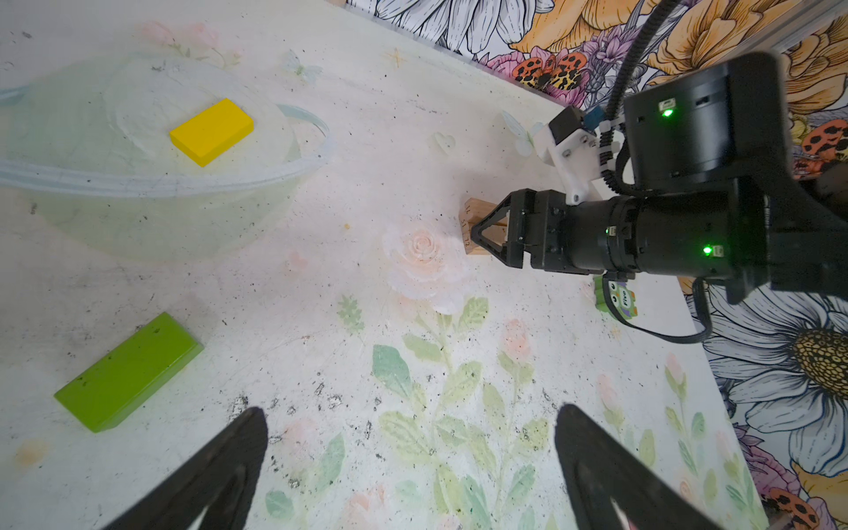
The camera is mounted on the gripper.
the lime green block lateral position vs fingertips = left: 7 inches
